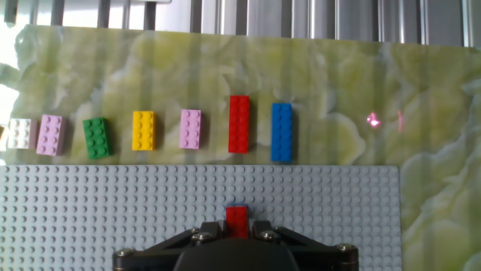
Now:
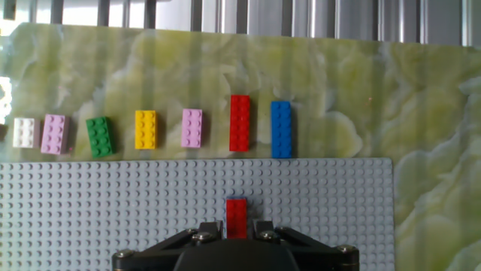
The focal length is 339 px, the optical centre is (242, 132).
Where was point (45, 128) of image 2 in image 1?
[41, 129]
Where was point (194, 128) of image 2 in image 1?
[192, 128]
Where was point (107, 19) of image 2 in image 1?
[107, 21]
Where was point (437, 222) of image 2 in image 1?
[445, 227]
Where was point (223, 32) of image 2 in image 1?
[222, 34]
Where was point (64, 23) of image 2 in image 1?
[64, 25]
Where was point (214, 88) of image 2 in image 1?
[213, 89]
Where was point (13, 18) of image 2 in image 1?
[13, 20]
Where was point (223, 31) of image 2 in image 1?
[223, 32]
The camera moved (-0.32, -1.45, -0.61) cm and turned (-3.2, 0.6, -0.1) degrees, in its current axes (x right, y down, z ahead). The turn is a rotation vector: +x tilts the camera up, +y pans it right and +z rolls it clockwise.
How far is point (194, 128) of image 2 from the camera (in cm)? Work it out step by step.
Match in image 1: (192, 128)
Lens distortion: small
With the camera's turn undone = (192, 128) rotated by (3.2, -0.6, 0.1) degrees = (188, 109)
Parallax in y = 109 - 128 = -19 px
Pixels from centre = 109 - 132 = -23 px
Depth = (focal length * move down - pixels from centre * move ahead) / parallax = (339 * (-1.45) - (-23) * (-0.61)) / (-19) = (-491.55 - 14.03) / (-19) = -505.58 / (-19) = 26.6 cm
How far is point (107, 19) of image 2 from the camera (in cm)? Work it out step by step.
Match in image 1: (107, 21)
Lens distortion: small
With the camera's turn undone = (107, 21) rotated by (3.2, -0.6, 0.1) degrees = (100, -1)
Parallax in y = -1 - 19 = -20 px
Pixels from centre = -1 - 132 = -133 px
Depth = (focal length * move down - pixels from centre * move ahead) / parallax = (339 * (-1.45) - (-133) * (-0.61)) / (-20) = (-491.55 - 81.13) / (-20) = -572.68 / (-20) = 28.6 cm
